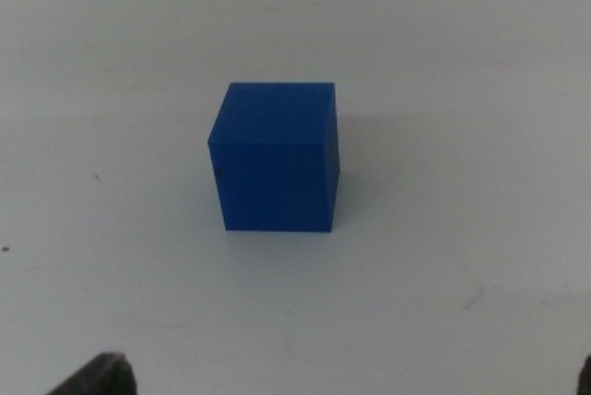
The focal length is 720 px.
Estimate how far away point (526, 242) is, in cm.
32.0
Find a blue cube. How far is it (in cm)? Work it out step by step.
Position in the image: (275, 155)
Edge pixels: (273, 83), (273, 229)
Size in pixels = 229 - 83 = 146 px
True size ≈ 6.9 cm
Depth = focal length · true size / size in pixels = 720 · 6.9 / 146 = 34.0 cm
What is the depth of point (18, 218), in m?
0.360
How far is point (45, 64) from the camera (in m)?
0.491
